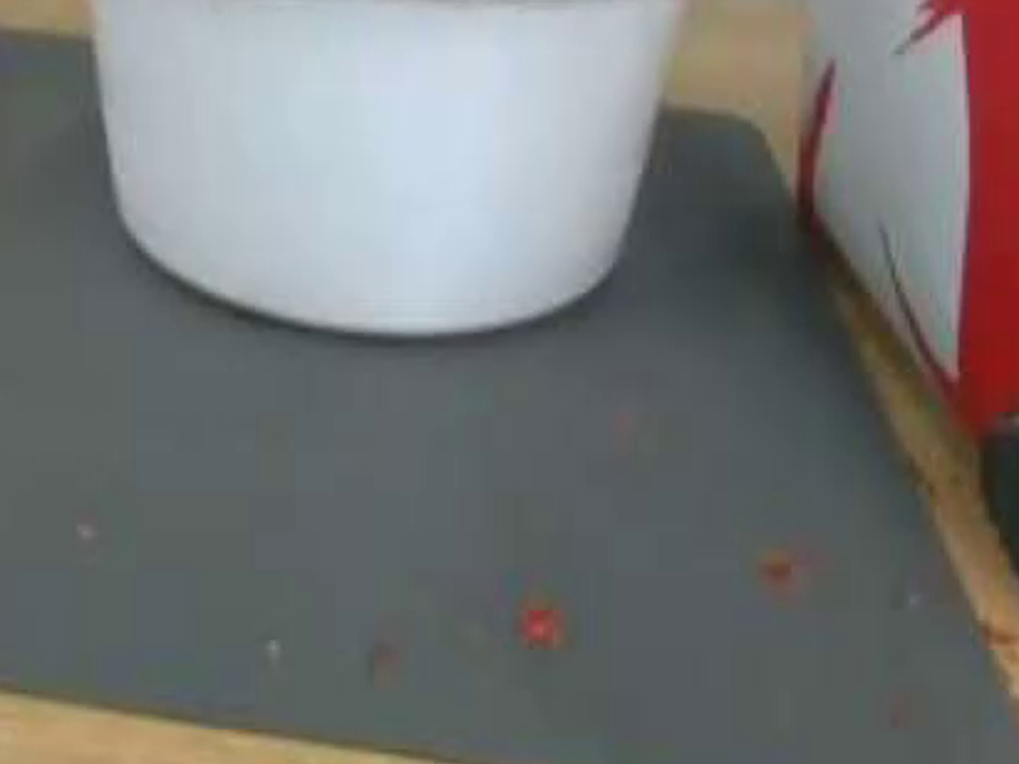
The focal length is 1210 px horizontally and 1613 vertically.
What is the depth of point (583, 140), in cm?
36.2
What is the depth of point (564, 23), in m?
0.335
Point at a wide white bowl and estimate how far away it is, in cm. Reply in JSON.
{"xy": [388, 43], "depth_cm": 32.8}
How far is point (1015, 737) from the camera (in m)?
0.253
